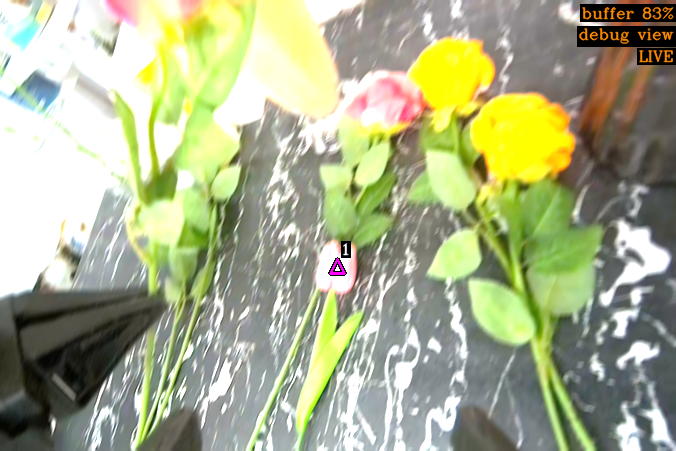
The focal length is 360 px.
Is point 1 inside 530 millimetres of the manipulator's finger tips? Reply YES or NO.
YES
